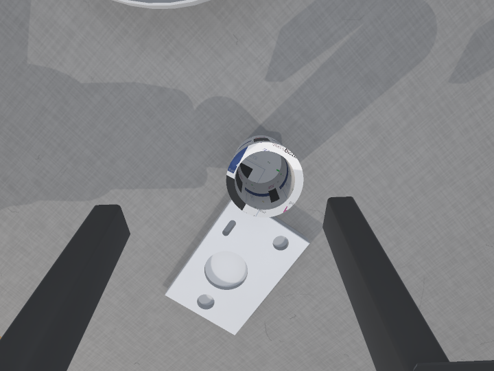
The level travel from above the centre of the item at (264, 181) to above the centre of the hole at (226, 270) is 0.086 m.
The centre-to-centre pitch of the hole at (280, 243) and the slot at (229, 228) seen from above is 0.040 m.
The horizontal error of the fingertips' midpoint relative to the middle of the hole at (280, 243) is 0.055 m.
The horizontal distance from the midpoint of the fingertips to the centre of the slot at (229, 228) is 0.030 m.
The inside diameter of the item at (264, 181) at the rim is 0.031 m.
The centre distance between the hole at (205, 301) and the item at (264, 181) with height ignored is 0.118 m.
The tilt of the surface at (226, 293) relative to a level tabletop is 1°.
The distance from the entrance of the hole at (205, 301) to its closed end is 0.005 m.
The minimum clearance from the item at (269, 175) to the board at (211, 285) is 0.009 m.
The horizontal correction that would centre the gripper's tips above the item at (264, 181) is 0.026 m.
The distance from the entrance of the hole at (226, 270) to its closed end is 0.004 m.
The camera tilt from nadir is 14°.
